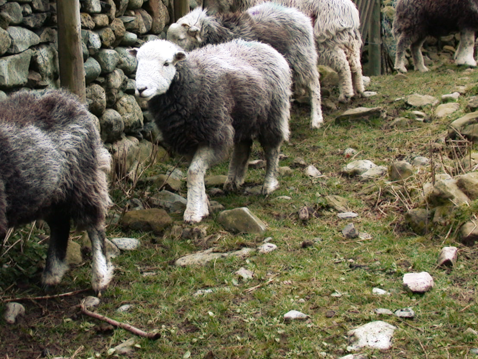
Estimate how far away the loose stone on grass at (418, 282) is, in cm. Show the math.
Edge pixels: (402, 282), (434, 282)
Physical size ≈ 19.7 cm
Size in the image = 434 − 402 = 32 px
Focal length ≈ 680 px
Distance = focal length × physical size / size in the image = 680 × 19.7 / 32 = 418.6 cm
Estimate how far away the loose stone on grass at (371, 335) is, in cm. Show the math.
Edge pixels: (347, 334), (393, 334)
Physical size ≈ 25.2 cm
Size in the image = 393 − 347 = 46 px
Distance = focal length × physical size / size in the image = 680 × 25.2 / 46 = 372.5 cm
